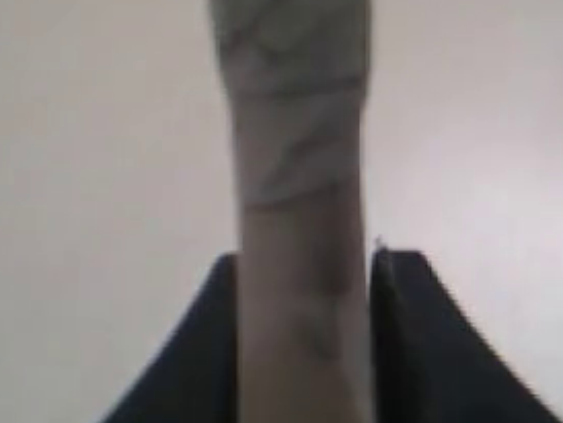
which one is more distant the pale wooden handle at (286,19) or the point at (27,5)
The point at (27,5)
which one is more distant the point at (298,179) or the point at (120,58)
The point at (120,58)
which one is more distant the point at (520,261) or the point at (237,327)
The point at (520,261)
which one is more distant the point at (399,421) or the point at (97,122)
The point at (97,122)
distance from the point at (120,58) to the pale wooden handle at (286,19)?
0.532 m
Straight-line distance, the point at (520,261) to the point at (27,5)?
0.340 m
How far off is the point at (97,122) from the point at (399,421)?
0.481 m
